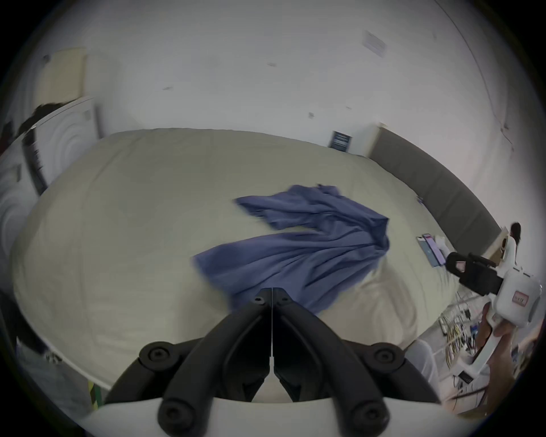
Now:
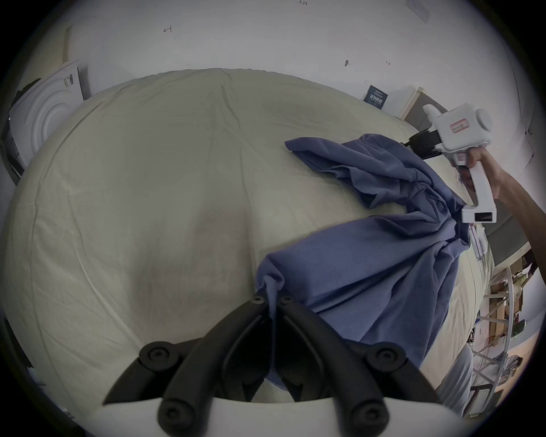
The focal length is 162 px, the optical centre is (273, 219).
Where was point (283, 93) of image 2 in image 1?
[253, 158]
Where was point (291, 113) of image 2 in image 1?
[253, 175]
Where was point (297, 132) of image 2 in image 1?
[252, 188]
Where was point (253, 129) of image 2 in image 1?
[229, 189]
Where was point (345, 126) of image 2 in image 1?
[289, 179]
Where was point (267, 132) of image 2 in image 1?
[236, 190]
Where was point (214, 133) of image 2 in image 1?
[210, 190]
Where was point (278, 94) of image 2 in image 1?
[249, 159]
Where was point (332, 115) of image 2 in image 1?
[283, 171]
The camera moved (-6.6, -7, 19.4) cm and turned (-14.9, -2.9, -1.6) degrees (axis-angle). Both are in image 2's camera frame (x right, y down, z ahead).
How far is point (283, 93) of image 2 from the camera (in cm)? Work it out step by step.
In image 1: (253, 158)
Lens distortion: too large to triangulate
Estimated depth ≈ 32.2 cm
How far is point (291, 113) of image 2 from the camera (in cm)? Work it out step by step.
In image 1: (253, 175)
Lens distortion: too large to triangulate
Estimated depth ≈ 25.0 cm
